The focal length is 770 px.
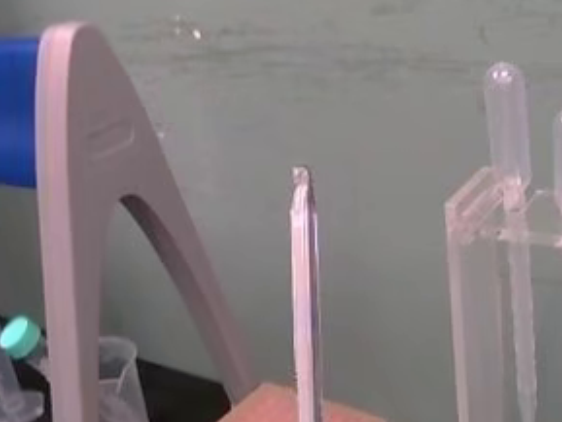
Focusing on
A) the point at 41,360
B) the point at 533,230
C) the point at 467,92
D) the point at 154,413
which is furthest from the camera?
the point at 467,92

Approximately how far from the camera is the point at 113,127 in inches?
13.77

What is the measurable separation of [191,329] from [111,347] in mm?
482

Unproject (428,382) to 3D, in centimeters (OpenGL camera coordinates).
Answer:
(14.9, -17.3, -77.9)

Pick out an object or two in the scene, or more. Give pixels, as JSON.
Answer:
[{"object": "rod", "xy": [304, 352]}]

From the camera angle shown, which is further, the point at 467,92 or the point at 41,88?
the point at 467,92

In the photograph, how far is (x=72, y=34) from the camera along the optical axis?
32.5 centimetres

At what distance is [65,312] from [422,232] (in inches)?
17.34

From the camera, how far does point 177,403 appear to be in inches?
21.16

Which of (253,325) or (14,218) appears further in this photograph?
(14,218)

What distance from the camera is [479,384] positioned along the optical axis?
1.131ft

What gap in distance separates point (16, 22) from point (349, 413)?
0.73 m

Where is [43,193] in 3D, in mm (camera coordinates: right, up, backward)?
(-105, 8, -337)

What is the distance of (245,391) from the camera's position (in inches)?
17.93

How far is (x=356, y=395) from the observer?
845mm

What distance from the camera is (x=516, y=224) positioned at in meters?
0.31

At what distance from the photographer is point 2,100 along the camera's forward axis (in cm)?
35.4

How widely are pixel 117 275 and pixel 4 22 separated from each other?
0.36m
